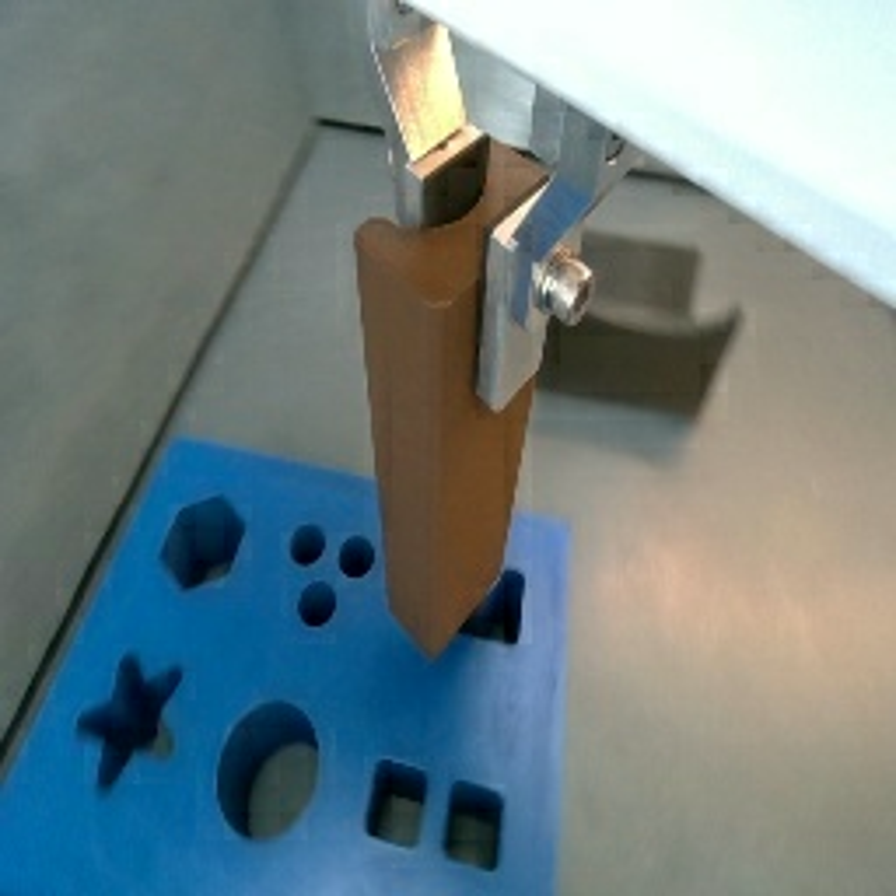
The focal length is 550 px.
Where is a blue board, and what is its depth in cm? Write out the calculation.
Position in the image: (239, 603)
Endpoints: (64, 668), (565, 668)
Apparent size = 565 - 64 = 501 px
Real size ≈ 23.5 cm
Depth = focal length * real size / apparent size = 550 * 23.5 / 501 = 25.8 cm
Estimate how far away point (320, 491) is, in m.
0.30
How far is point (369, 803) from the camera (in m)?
0.23
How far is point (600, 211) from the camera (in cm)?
51.0
